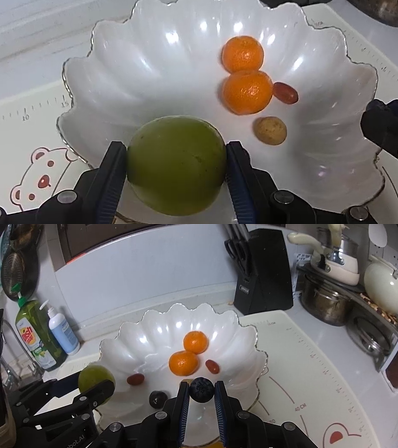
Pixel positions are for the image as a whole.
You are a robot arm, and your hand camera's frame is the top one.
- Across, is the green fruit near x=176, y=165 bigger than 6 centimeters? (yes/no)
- no
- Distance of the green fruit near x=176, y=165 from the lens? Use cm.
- Depth: 9.8 centimeters.
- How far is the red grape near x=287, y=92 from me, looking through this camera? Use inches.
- Its depth is about 10.0 inches.
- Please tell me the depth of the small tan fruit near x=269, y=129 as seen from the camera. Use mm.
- Somewhere near 212 millimeters.
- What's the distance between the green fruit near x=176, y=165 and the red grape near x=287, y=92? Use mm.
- Roughly 194 millimeters in a straight line.
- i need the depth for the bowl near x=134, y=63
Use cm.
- Depth: 27.5 centimeters.
